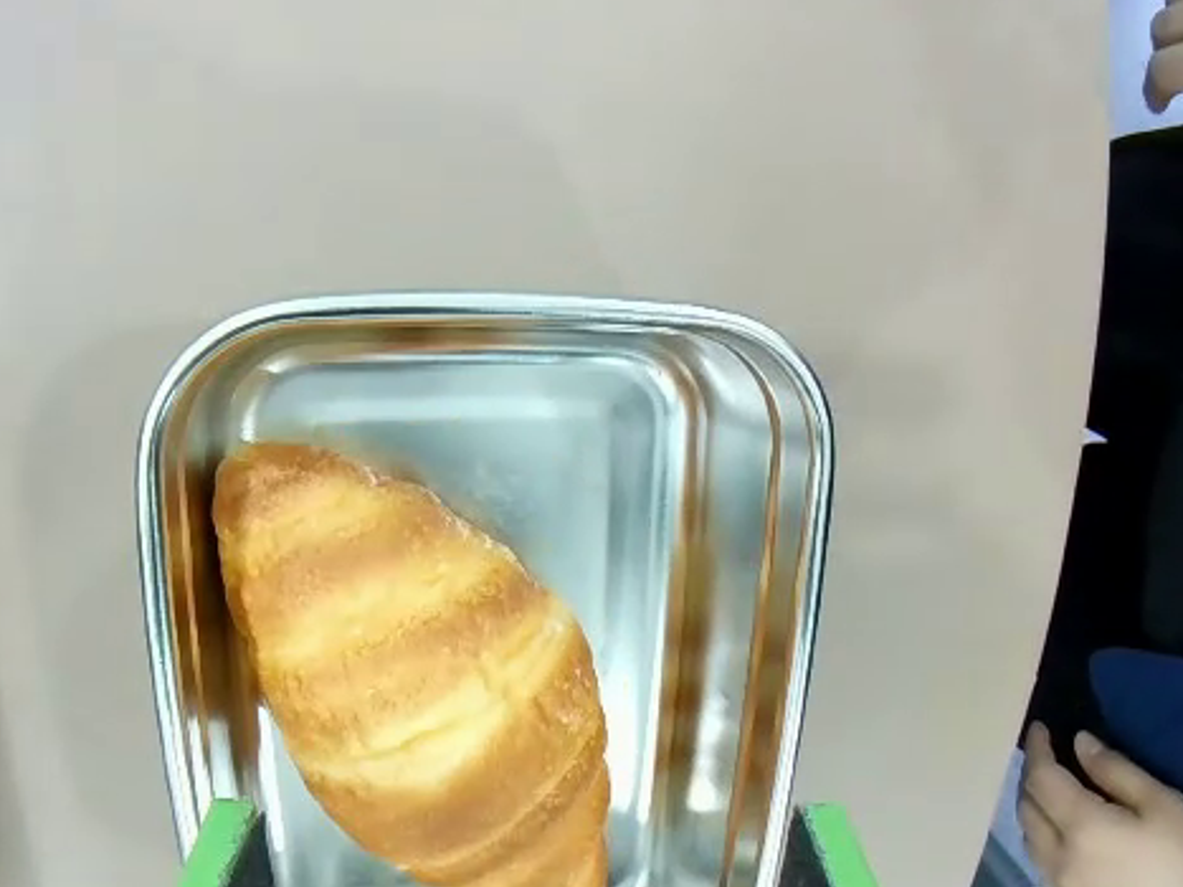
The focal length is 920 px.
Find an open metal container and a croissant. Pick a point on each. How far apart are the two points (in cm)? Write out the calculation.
Open metal container: pixel (789, 576), depth ≈ 18.5 cm
Croissant: pixel (416, 680), depth ≈ 17.5 cm
Offset in the image plane ≈ 7.8 cm
Depth offset = 18.5 - 17.5 = 1.0 cm
Straight-line distance = √(offset in the image plane² + depth offset²) = √(7.8² + 1.0²) = 7.9 cm
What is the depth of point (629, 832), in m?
0.246
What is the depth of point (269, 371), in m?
0.192
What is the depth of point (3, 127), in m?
0.167
